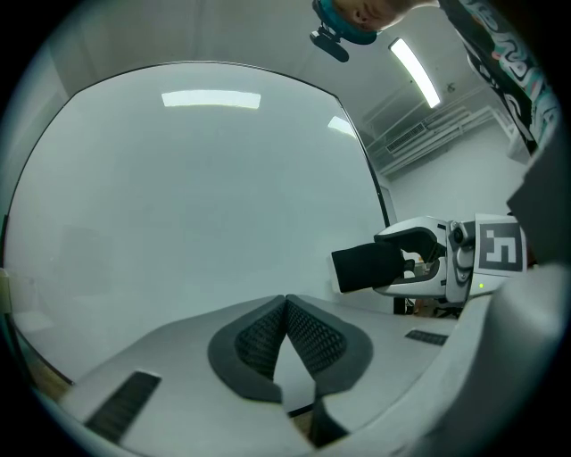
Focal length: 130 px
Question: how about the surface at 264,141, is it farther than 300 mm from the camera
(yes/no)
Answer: No.

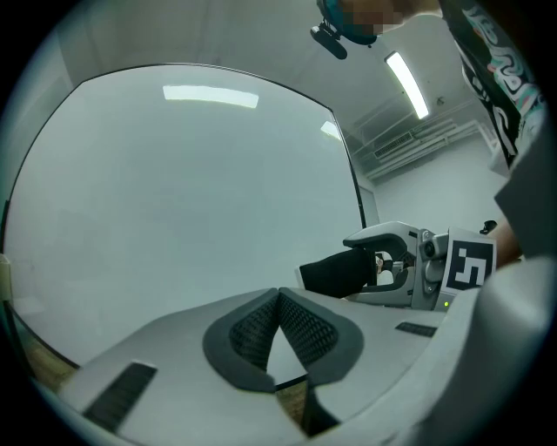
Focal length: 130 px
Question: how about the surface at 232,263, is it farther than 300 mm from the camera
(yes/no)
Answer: No.

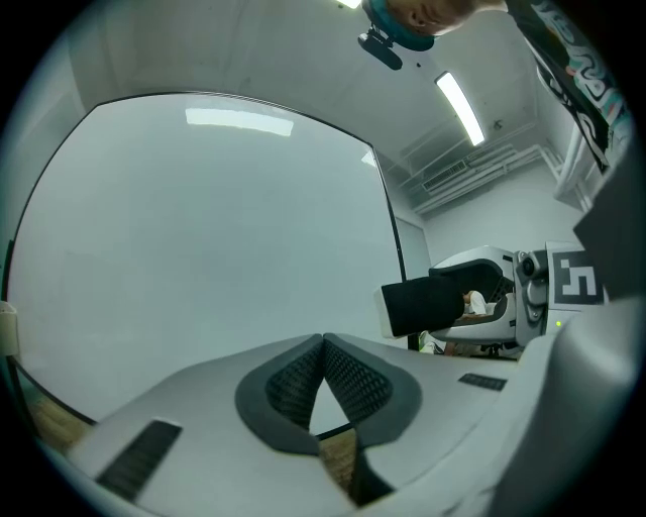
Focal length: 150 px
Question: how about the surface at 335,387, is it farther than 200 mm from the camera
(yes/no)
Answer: No.

